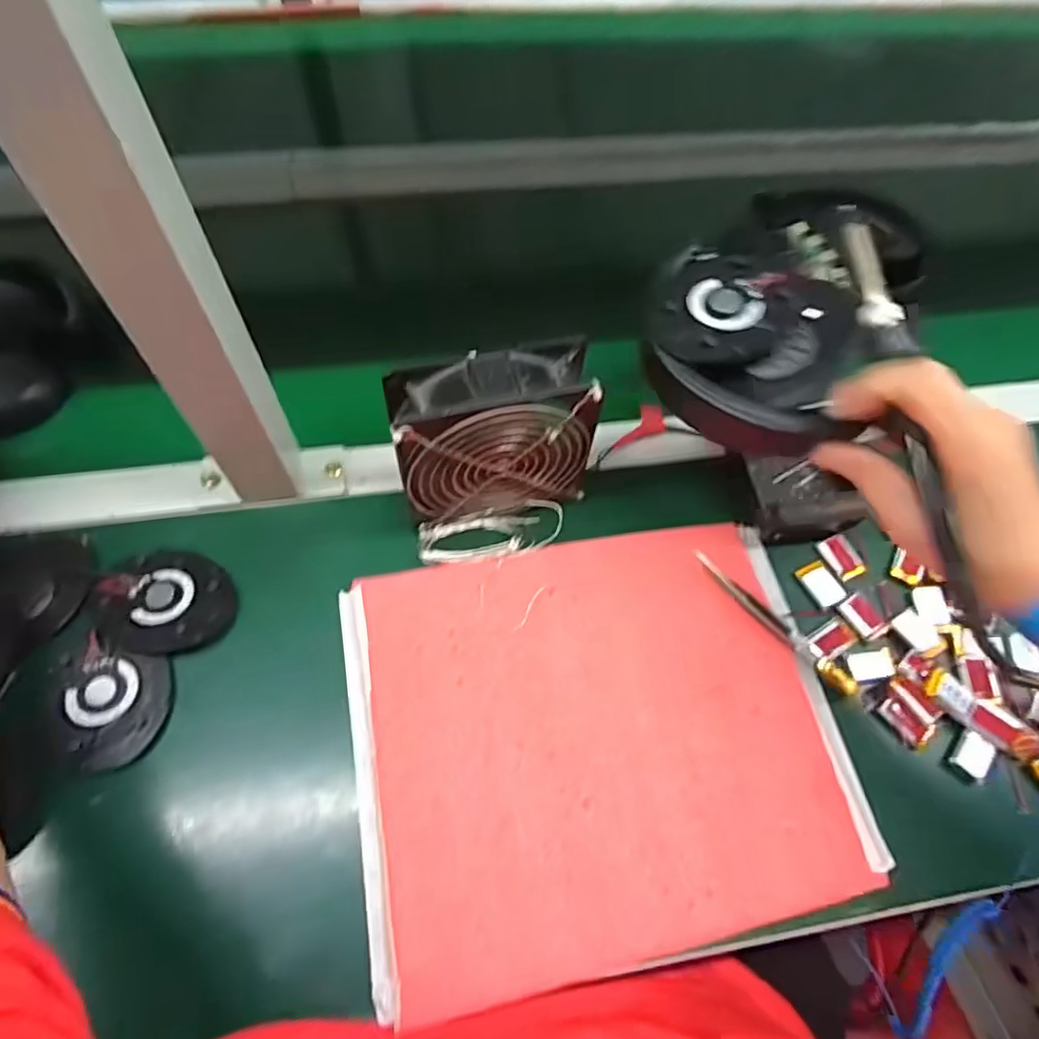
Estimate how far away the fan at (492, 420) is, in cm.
38.3
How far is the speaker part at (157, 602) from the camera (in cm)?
38.0
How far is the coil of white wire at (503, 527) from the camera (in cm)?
41.3
